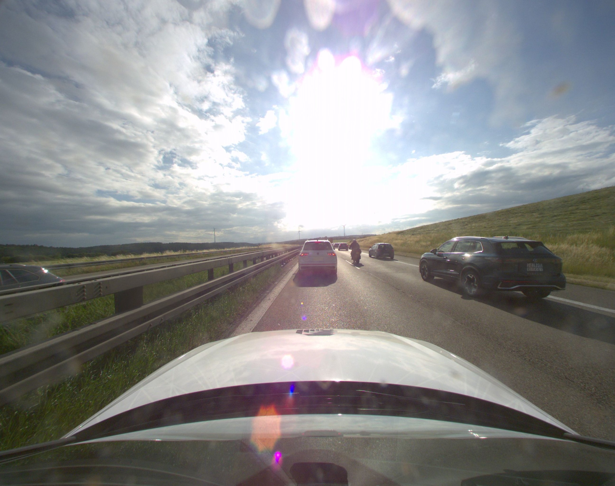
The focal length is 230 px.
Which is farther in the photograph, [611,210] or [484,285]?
[611,210]

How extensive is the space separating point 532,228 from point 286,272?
131ft

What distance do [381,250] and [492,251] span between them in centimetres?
1468

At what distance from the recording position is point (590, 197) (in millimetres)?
52497

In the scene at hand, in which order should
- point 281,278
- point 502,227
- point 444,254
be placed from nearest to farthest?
1. point 444,254
2. point 281,278
3. point 502,227

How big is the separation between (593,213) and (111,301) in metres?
51.1

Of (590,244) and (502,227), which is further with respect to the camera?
(502,227)

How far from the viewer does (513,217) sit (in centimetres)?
5136

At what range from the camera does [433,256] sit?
27.0 feet

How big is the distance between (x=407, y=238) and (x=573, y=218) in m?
27.4

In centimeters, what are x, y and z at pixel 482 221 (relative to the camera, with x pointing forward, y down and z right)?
(5962, -511, 4409)

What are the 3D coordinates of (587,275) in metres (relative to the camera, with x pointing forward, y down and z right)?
(9.88, 1.45, 11.83)

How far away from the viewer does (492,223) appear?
49241mm

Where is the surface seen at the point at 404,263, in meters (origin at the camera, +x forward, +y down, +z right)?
(15.96, 1.52, 6.42)

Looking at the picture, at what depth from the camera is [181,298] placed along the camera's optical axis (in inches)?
145

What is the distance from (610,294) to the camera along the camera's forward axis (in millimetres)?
6486

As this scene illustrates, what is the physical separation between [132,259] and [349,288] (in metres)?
21.4

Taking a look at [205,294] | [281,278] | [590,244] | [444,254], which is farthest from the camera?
[590,244]

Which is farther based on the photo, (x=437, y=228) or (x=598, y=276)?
(x=437, y=228)

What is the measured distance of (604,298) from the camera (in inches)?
236

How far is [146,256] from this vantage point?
23.6m

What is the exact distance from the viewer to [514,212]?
60.1m

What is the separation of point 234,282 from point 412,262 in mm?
14340
